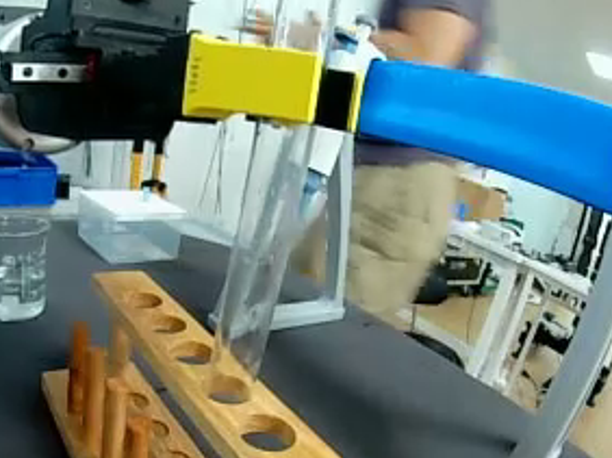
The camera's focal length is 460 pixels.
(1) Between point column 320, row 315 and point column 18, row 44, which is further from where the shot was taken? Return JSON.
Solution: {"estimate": "point column 320, row 315"}
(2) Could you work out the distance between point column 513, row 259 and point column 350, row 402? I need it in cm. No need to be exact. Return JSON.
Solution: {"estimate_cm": 154}
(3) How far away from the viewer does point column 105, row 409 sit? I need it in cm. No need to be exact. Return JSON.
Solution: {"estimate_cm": 18}
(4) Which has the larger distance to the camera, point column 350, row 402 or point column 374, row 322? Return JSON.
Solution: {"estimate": "point column 374, row 322"}
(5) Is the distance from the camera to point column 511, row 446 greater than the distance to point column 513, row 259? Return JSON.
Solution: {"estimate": false}
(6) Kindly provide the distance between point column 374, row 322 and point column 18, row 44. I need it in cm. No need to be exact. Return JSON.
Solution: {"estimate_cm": 45}
